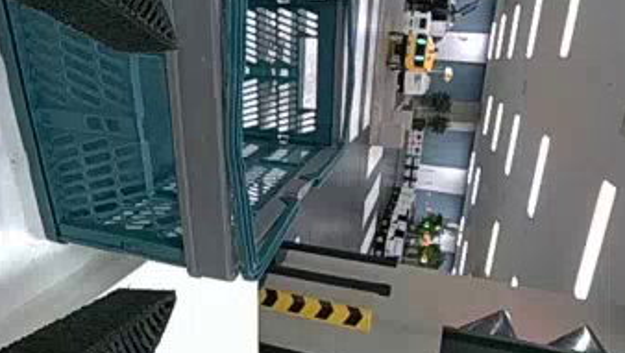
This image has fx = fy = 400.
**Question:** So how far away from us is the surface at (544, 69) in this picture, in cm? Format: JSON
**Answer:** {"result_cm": 626.4}

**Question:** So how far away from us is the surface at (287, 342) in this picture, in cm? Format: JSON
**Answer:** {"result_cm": 269.8}

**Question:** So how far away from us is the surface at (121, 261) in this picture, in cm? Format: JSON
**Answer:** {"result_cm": 35.1}

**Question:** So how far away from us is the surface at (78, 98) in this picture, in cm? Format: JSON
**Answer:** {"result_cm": 25.5}

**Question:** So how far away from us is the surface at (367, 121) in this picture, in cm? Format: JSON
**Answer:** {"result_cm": 613.2}

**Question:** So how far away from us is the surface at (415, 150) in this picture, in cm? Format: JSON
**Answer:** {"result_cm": 1185.5}

